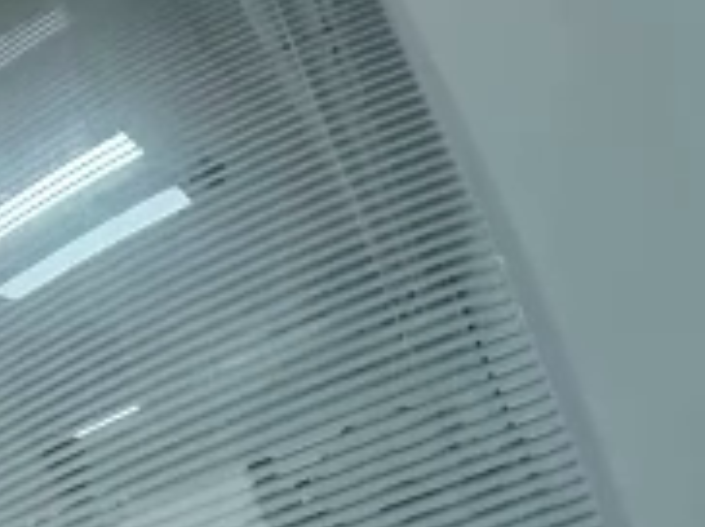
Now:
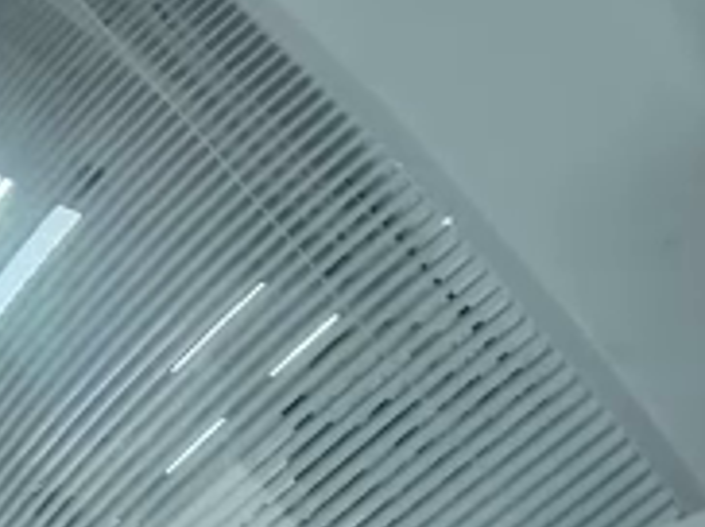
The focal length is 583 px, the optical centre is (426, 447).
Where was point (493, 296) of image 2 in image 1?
[542, 420]
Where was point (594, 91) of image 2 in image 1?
[683, 292]
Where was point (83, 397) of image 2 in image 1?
[135, 370]
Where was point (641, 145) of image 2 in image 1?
[702, 352]
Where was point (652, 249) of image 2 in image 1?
[676, 443]
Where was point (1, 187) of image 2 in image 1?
[133, 153]
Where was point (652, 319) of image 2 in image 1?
[654, 499]
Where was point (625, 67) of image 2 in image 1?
out of view
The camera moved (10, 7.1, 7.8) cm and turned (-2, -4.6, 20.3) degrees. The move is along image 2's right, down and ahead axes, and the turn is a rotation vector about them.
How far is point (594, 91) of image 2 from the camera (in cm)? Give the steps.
Match in image 1: (683, 292)
Lens distortion: too large to triangulate
Depth by eye ≈ 59.7 cm
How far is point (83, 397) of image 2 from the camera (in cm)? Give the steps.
Match in image 1: (135, 370)
Lens distortion: too large to triangulate
Depth by eye ≈ 73.4 cm
